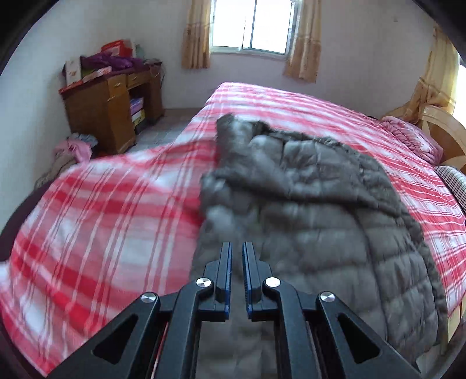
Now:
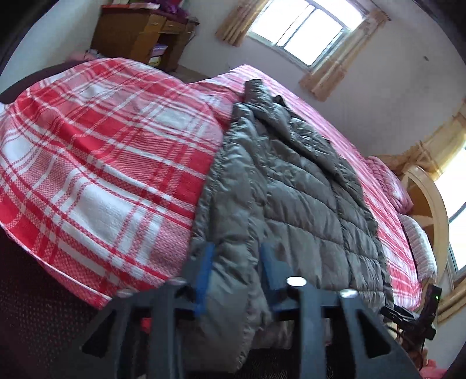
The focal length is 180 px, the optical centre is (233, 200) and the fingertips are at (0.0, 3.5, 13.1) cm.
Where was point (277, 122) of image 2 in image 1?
[261, 180]
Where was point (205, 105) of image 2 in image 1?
[169, 202]
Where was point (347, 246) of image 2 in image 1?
[383, 298]
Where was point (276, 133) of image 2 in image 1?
[266, 195]
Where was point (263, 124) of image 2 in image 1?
[246, 191]
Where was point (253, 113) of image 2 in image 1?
[229, 183]
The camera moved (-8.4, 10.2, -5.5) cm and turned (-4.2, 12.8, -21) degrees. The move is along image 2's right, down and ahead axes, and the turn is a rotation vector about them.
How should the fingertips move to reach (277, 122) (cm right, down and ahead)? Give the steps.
In image 1: (261, 180)
Lens distortion: too large to triangulate
Depth ≈ 30.7 cm
Right of the camera ≈ 8.2 cm
Down from the camera ≈ -14.8 cm
Offset = (right, down, depth) - fingertips = (8.2, -14.8, 30.7) - (0.0, 3.5, 13.1) = (8.2, -18.3, 17.6) cm
Would the fingertips close on that exact spot? no
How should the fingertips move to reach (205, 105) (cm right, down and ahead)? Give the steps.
In image 1: (169, 202)
Lens distortion: significant, but it mostly cancels in the depth
Without the rotation = (169, 202) rotated by (4.2, -12.8, 21) degrees = (126, 155)
Parallax in x = 126 - 205 = -79 px
Pixels from centre = 126 - 233 = -107 px
Depth = (focal length * move right - pixels from centre * move ahead) / parallax = (180 * (-8.4) - (-107) * (-5.5)) / (-79) = (-1512 - 588.5) / (-79) = -2100.5 / (-79) = 26.6 cm
Right of the camera ≈ -4.6 cm
Down from the camera ≈ -15.7 cm
Offset = (right, down, depth) - fingertips = (-4.6, -15.7, 26.6) - (0.0, 3.5, 13.1) = (-4.6, -19.2, 13.5) cm
Would the fingertips close on that exact spot? no
